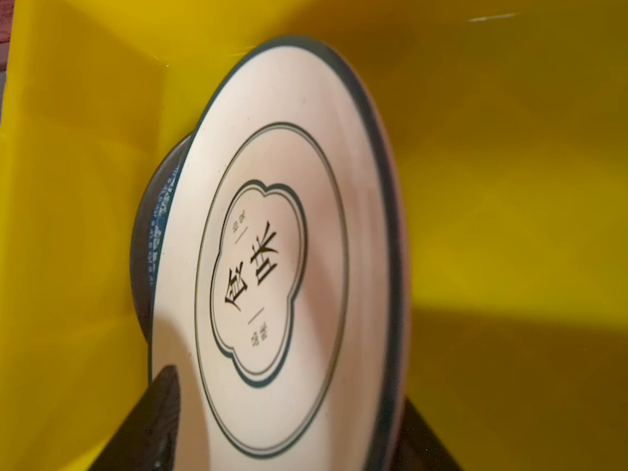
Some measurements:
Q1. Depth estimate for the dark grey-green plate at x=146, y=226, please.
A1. 211 millimetres.

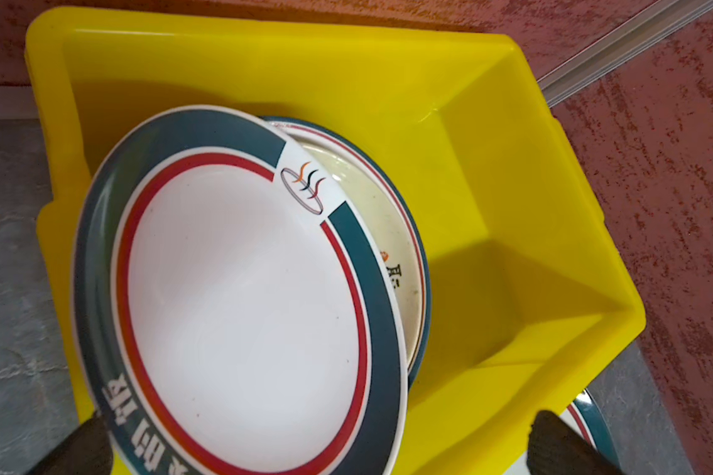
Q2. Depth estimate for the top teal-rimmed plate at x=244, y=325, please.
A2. 188 millimetres.

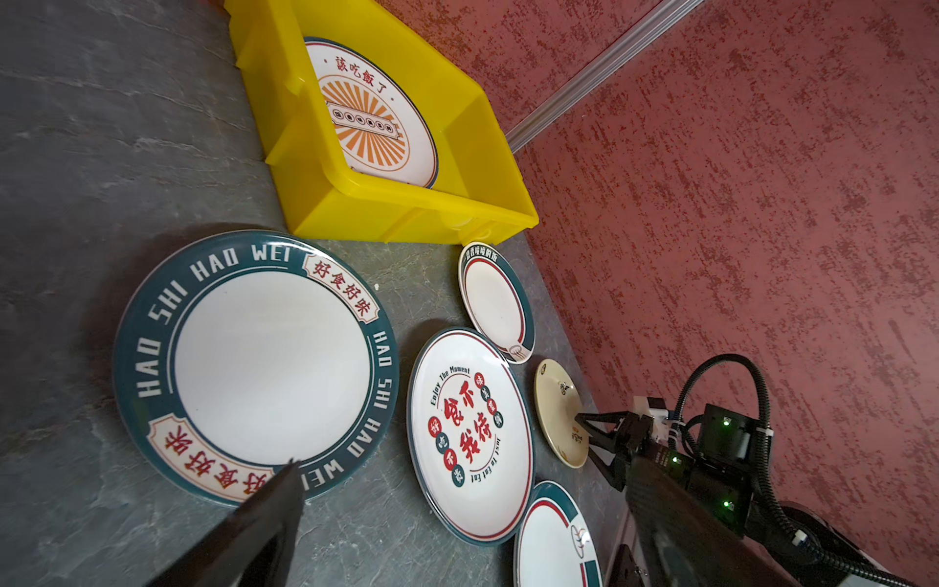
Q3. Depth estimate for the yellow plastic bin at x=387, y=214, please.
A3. 309 millimetres.

